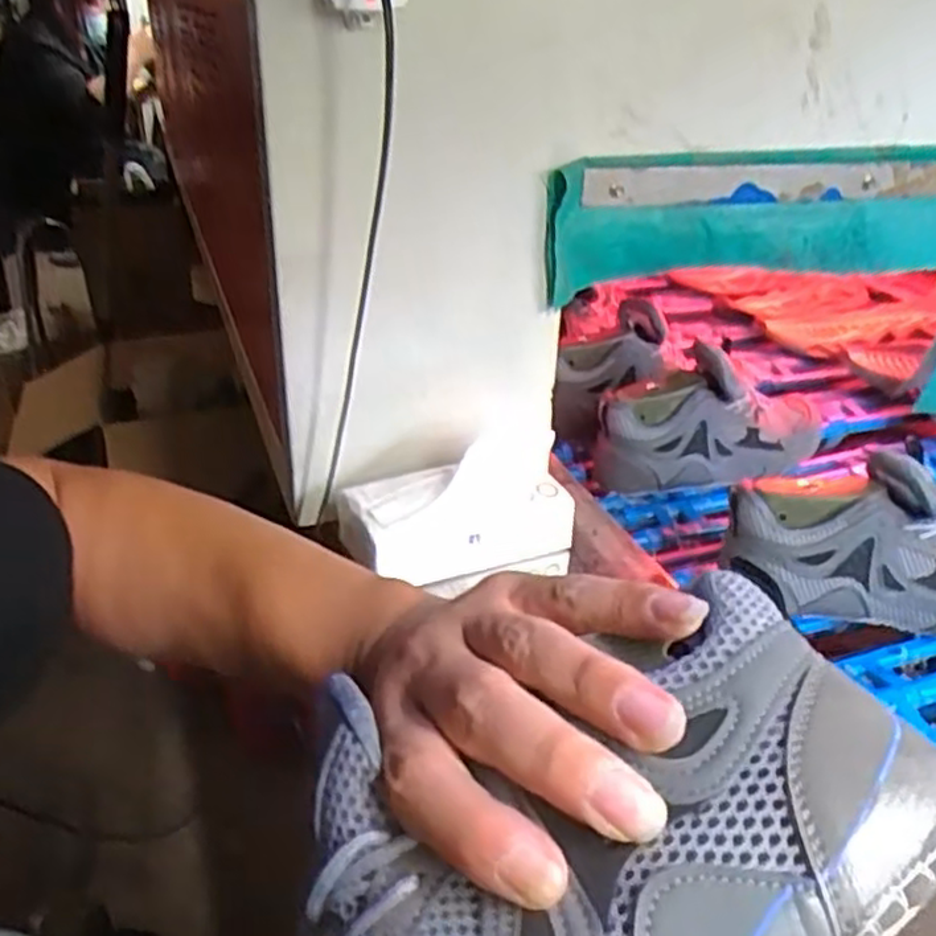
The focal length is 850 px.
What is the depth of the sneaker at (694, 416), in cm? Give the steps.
Edge pixels: (595, 443), (821, 423)
Physical size parallel to the image plane ≈ 23.8 cm
Size in pixels = √((821 − 595)² + (443 − 423)²) = 227 px
Distance from the camera = focal length × physical size ÷ size in pixels = 850 × 23.8 ÷ 227 = 89.1 cm
